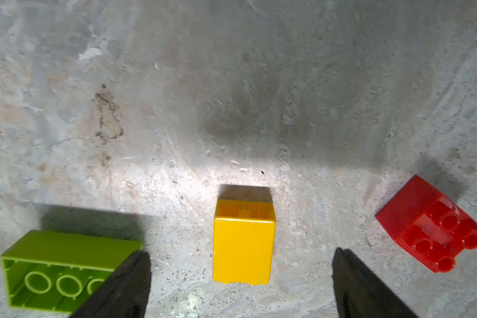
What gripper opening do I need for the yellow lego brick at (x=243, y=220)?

3.1cm

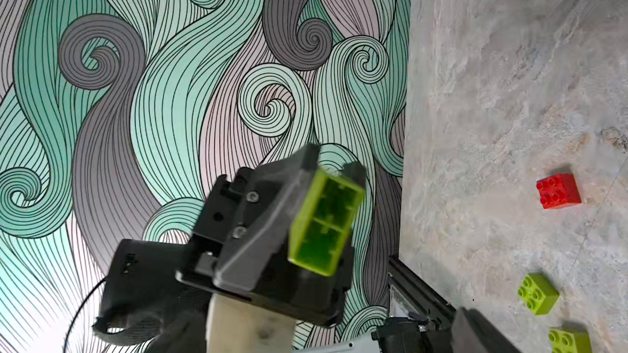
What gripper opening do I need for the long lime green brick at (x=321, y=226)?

2.2cm

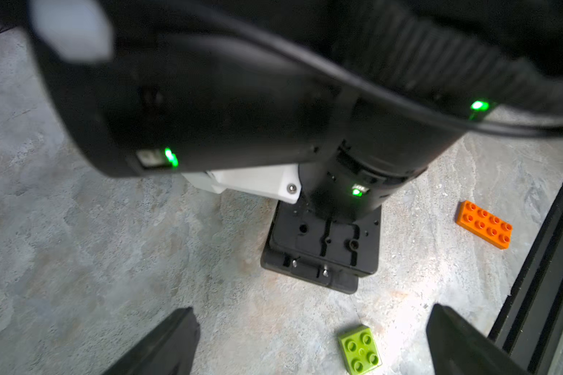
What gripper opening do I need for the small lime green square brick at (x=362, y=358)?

3.4cm

